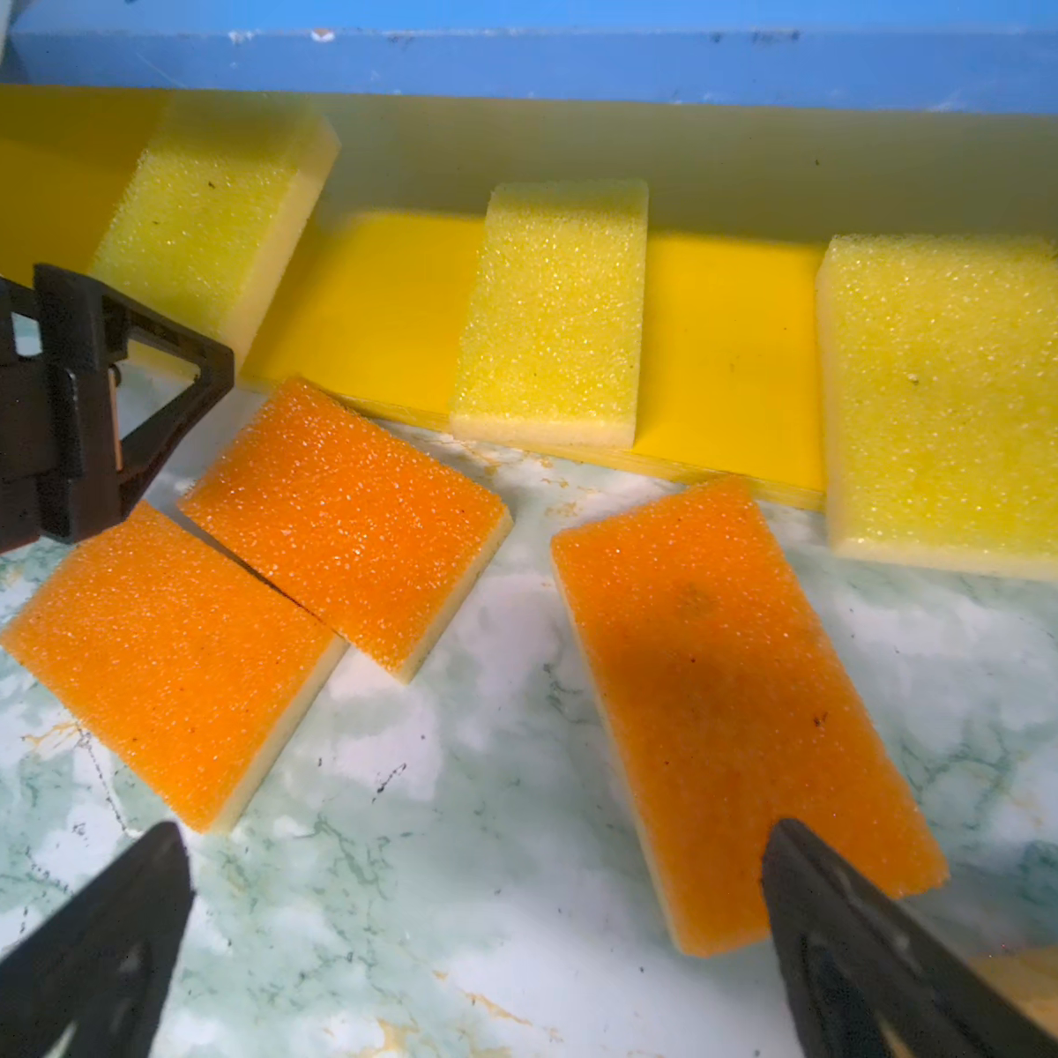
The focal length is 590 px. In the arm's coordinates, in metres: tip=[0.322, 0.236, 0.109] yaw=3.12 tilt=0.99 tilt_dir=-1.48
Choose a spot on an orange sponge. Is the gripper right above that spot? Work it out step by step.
Orange sponge: at (736, 695)
Going straight down, the gripper lands at: (506, 868)
Offset right in the picture ≈ 0.070 m
Offset up in the picture ≈ 0.043 m
Picture right, in the arm's axes = (cos(yaw), sin(yaw)) = (cos(3.12), sin(3.12)) = (-1.000, 0.022)
Picture up, in the arm's axes = (-sin(yaw), cos(yaw)) = (-0.022, -1.000)
Move = offset right × picture right + offset up × picture up = 0.070 × (-1.000, 0.022) + 0.043 × (-0.022, -1.000) = (-0.071, -0.041) m
New position = tip + move = (0.322, 0.236) + (-0.071, -0.041) = (0.251, 0.195) m
Length of the move = √((-0.071)² + (-0.041)²) = 0.082 m
Lined up (within 0.02 m)? 0.082 ≥ 0.02, so no
